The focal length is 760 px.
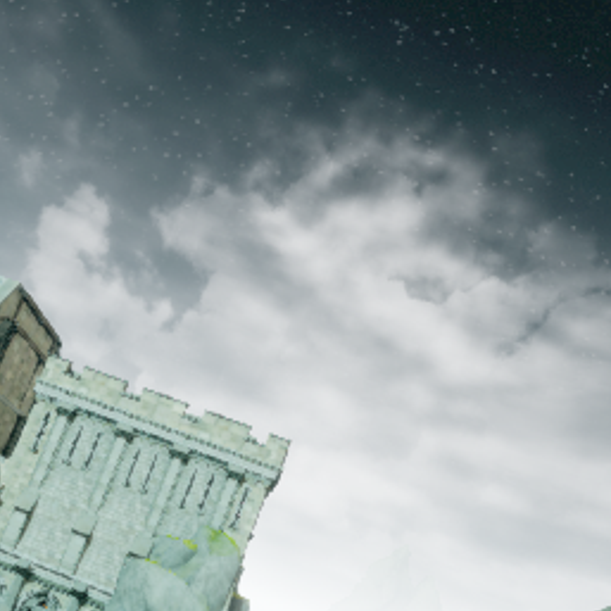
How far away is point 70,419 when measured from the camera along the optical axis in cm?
3898

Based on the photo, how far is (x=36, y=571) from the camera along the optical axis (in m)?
35.4

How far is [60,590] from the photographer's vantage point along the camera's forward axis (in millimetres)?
35254

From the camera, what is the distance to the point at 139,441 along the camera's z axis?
3898 cm

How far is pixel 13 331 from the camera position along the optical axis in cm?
4430

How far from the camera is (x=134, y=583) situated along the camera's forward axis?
3448cm

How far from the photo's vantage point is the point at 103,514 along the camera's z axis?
3720cm

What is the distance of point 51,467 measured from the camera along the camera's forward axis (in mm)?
37942
